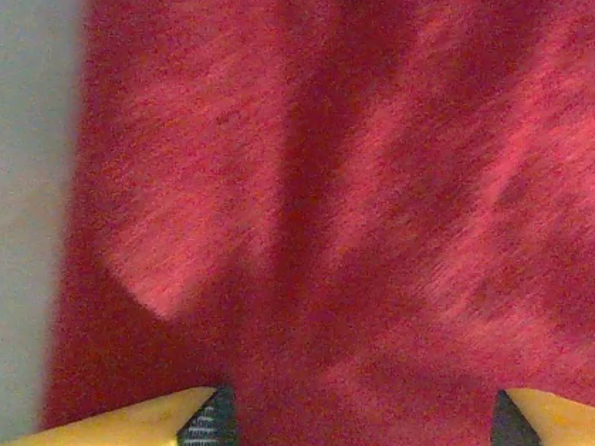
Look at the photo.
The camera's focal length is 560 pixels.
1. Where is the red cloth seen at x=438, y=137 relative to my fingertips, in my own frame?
12 mm right, 39 mm up, 14 mm forward
